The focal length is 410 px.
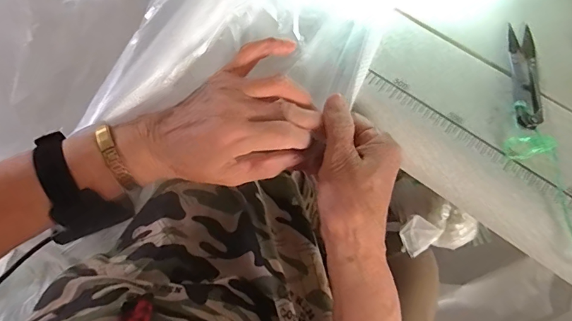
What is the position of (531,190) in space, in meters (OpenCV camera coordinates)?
(0.179, 0.022, 0.316)

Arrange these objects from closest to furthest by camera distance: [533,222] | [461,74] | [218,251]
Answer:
[533,222]
[461,74]
[218,251]

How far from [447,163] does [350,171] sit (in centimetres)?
8.9

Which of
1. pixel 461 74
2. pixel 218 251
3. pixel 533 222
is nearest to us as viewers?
pixel 533 222

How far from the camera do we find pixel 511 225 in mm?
326

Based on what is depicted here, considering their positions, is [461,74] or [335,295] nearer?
[335,295]

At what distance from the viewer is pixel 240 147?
0.285 meters

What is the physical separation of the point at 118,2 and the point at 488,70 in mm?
326

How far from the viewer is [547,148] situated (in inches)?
12.21

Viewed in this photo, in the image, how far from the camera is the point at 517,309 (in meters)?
0.611

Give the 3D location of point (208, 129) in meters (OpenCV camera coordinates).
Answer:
(-0.054, -0.022, 0.286)

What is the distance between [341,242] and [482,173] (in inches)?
4.88

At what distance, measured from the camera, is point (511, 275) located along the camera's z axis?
59.8 cm

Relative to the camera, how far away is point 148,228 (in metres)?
0.471

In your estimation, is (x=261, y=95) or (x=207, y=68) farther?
(x=207, y=68)

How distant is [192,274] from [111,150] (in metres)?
0.184

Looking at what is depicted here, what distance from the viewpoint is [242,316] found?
384 millimetres

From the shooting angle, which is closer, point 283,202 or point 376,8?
point 376,8

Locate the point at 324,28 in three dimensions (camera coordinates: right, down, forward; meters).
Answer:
(0.032, -0.112, 0.351)

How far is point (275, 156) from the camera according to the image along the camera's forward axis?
30.6 cm

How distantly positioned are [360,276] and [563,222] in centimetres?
15.2

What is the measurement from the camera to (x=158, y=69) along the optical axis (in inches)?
12.46

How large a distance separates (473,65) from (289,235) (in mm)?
244
